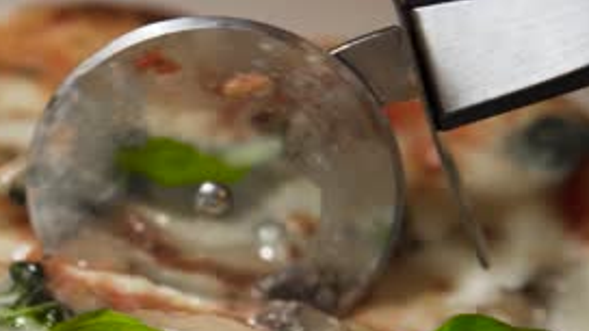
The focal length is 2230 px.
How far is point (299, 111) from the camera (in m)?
0.404
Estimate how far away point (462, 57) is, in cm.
39.9
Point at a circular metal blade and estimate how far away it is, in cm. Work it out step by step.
Location: (217, 165)
Edges: (35, 135), (399, 195)
Size in pixels = sqrt((399 - 35)^2 + (195 - 135)^2) = 369 px
Real size: about 6.8 cm
Distance = focal length * real size / size in pixels = 2230 * 6.8 / 369 = 41.1 cm
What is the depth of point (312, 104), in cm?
40.2
